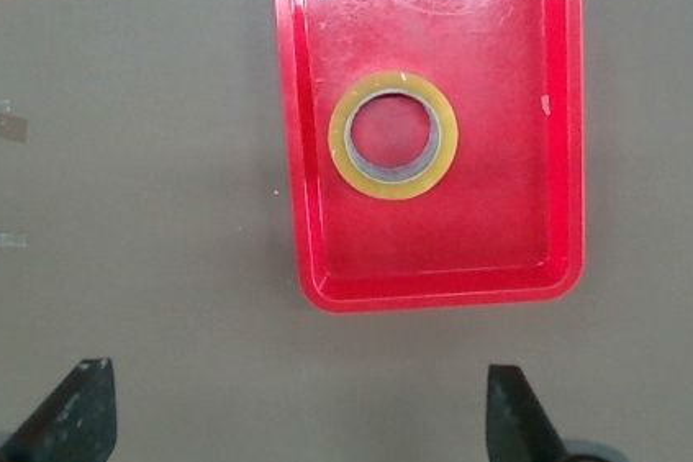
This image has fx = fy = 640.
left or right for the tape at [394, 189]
right
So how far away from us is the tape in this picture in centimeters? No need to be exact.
55 cm
